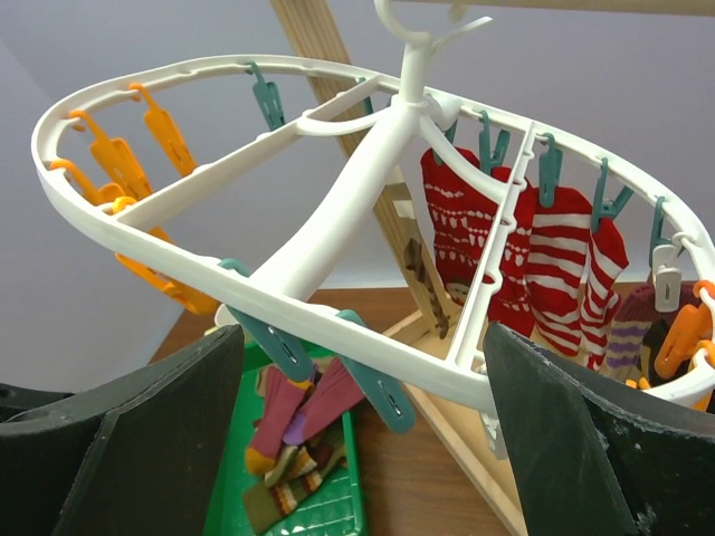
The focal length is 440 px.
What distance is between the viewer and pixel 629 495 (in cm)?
6.7

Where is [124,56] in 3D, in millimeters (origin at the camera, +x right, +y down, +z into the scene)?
(-394, -356, 707)

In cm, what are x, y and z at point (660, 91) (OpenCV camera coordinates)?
(36.6, -22.9, 53.9)

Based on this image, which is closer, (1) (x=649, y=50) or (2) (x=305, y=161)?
(1) (x=649, y=50)

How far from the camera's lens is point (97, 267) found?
2.963 ft

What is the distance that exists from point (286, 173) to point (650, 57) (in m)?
0.574

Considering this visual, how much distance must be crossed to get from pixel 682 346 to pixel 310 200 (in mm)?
677

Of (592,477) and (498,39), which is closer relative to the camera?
(592,477)

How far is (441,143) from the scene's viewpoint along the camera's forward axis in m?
0.273

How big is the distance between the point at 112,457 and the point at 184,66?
36.0 centimetres

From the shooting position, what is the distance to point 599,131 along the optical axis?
59.3cm

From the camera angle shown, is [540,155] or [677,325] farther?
[540,155]

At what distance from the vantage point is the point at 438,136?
27.2 centimetres

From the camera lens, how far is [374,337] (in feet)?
0.525

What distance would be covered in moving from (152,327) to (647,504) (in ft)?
3.616

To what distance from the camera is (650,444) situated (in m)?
0.061

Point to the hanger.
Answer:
(335, 238)

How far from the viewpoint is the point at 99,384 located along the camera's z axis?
0.898 meters
